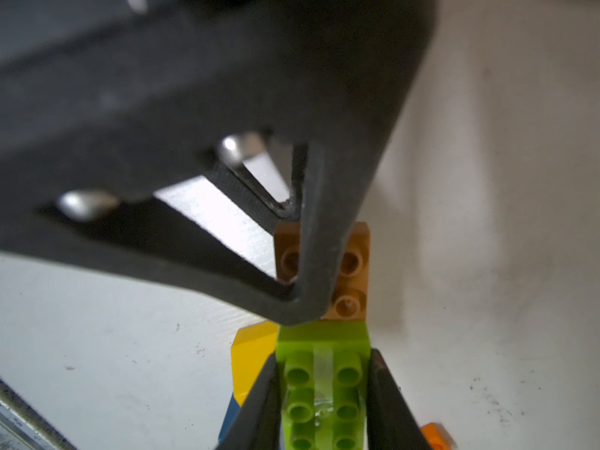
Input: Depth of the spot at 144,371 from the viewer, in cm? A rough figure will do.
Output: approx. 17 centimeters
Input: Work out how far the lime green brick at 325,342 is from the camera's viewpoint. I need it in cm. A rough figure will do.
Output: approx. 8 centimeters
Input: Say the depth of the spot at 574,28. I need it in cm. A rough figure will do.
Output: approx. 10 centimeters
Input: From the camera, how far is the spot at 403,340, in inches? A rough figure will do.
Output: approx. 6 inches
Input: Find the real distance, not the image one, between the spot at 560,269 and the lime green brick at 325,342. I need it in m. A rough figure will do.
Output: approx. 0.16 meters
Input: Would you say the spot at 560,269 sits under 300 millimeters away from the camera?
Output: yes
